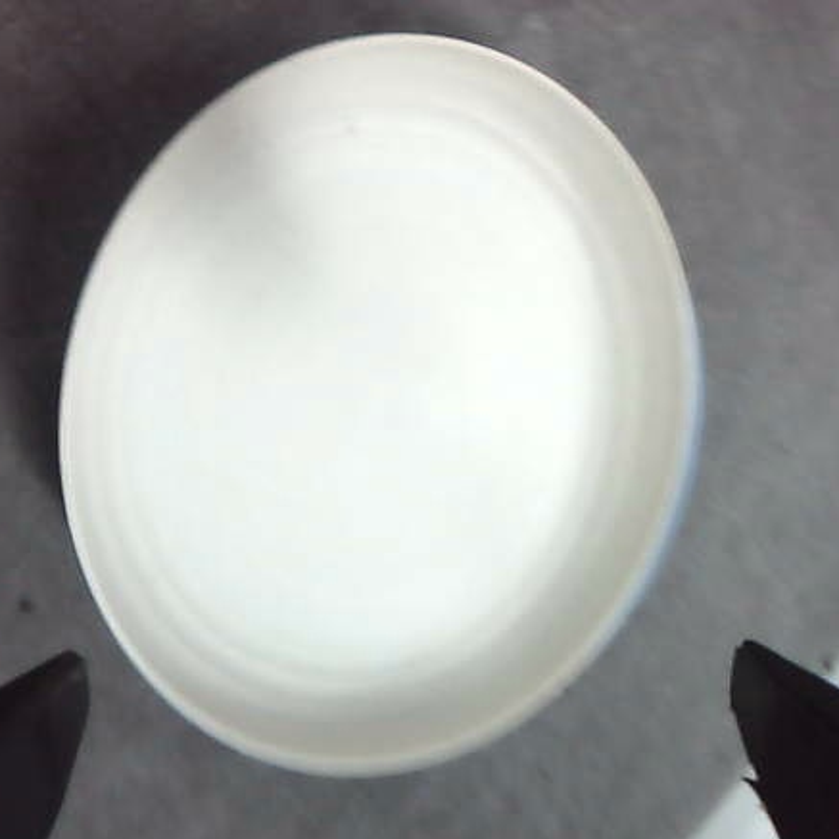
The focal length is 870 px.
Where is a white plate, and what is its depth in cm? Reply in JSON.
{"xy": [371, 384], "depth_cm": 26.8}
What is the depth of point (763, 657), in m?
0.114
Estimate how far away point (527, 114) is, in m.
0.268
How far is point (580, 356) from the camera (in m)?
0.301
